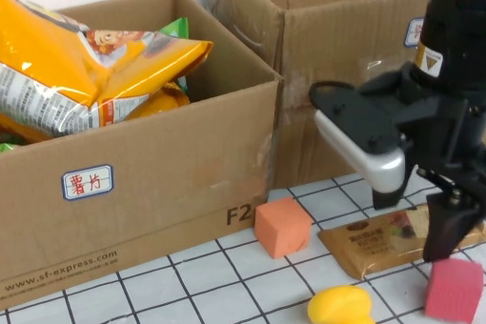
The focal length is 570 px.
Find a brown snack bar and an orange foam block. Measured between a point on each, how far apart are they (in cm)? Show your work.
Brown snack bar: at (377, 244), depth ≈ 50.4 cm
Orange foam block: at (282, 228), depth ≈ 49.9 cm
Difference across the image ≈ 8.5 cm
Depth difference = 50.4 − 49.9 = 0.5 cm
Straight-line distance = √(difference across the image² + depth difference²) = √(8.5² + 0.5²) = 8.5 cm
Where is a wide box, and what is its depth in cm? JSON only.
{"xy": [313, 39], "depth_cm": 47.0}
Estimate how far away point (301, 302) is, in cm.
47.9
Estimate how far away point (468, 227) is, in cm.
41.6
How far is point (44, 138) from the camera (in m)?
0.399
